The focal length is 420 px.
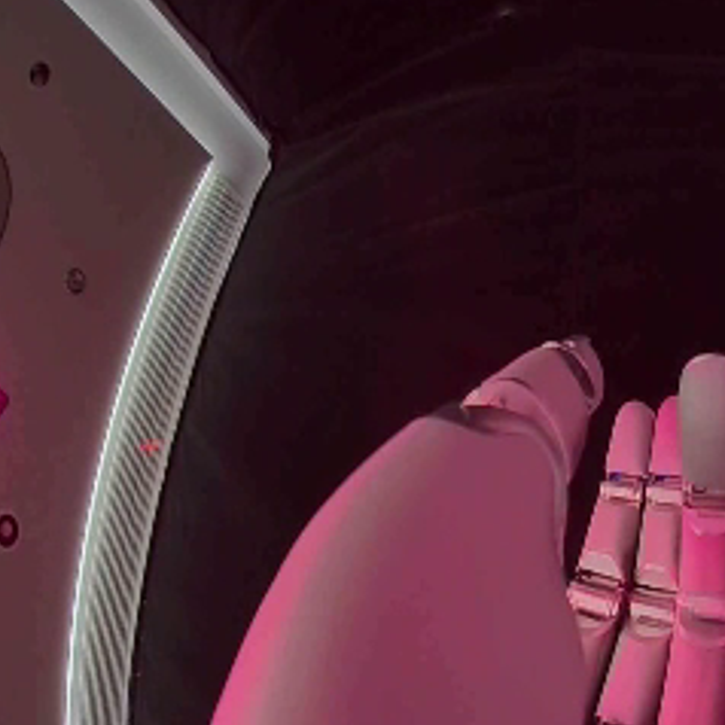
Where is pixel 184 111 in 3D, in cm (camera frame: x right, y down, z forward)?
(-73.8, -80.3, 159.3)

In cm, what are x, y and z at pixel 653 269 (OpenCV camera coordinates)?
(51.0, -16.6, 64.4)

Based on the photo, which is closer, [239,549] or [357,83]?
[239,549]

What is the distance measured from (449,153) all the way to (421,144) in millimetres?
122

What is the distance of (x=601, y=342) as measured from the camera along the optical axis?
654 millimetres

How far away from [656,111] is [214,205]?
1544 millimetres

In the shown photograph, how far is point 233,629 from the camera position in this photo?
99.8cm

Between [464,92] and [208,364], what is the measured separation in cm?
108.1

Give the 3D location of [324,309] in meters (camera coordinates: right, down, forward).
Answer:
(-0.104, -0.115, 1.168)

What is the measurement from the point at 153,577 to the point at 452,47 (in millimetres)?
1741

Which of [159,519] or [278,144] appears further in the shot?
[278,144]

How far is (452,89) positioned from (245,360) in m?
0.908

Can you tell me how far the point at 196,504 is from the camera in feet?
4.187

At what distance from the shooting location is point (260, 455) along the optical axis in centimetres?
113.1

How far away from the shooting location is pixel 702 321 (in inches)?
21.81

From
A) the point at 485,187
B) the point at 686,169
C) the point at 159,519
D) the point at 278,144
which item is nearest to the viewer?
the point at 686,169

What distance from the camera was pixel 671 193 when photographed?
0.677 metres

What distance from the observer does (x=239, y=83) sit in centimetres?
166.1

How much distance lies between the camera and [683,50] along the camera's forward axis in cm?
80.1

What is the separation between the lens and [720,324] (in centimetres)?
53.2

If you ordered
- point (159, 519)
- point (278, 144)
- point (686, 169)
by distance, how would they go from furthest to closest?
point (278, 144) → point (159, 519) → point (686, 169)

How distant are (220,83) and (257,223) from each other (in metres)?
0.521

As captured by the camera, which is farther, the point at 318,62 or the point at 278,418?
the point at 318,62
